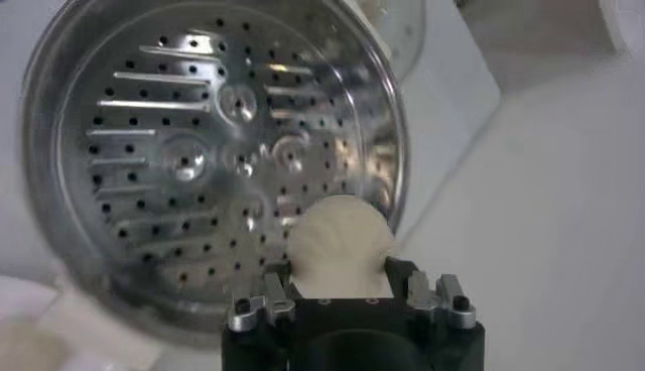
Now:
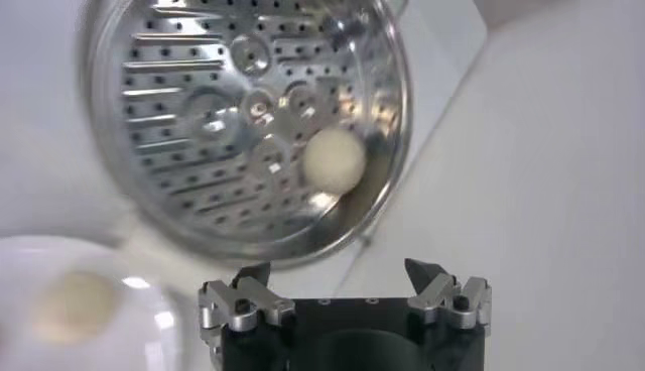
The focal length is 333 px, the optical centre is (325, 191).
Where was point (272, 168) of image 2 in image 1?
[250, 223]
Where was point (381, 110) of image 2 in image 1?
[378, 168]
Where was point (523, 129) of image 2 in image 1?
[537, 198]
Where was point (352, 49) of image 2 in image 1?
[350, 103]
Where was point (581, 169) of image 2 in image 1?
[602, 250]
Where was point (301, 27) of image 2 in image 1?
[297, 77]
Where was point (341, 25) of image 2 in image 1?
[340, 78]
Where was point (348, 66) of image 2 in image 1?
[344, 119]
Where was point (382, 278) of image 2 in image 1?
hidden
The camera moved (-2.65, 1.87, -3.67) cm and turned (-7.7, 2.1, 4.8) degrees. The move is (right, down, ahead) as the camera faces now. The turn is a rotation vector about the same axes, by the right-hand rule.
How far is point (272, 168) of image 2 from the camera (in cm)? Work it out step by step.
Match in image 1: (250, 223)
Lens distortion: small
Without the rotation = (250, 223) rotated by (7.7, -2.1, -4.8) degrees = (239, 185)
Disparity in x = 239 - 272 = -33 px
Pixels from centre = 239 - 325 = -86 px
Depth = (focal length × move right - pixels from centre × move ahead) / disparity = (333 × (-2.65) - (-86) × (-3.67)) / (-33) = (-882.45 - 315.62) / (-33) = -1198.07 / (-33) = 36.3 cm
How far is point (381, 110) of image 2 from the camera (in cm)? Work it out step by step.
Match in image 1: (378, 168)
Lens distortion: small
Without the rotation = (378, 168) rotated by (7.7, -2.1, -4.8) degrees = (362, 119)
Disparity in x = 362 - 381 = -19 px
Pixels from centre = 362 - 325 = 37 px
Depth = (focal length × move right - pixels from centre × move ahead) / disparity = (333 × (-2.65) - 37 × (-3.67)) / (-19) = (-882.45 - (-135.79)) / (-19) = -746.66 / (-19) = 39.3 cm
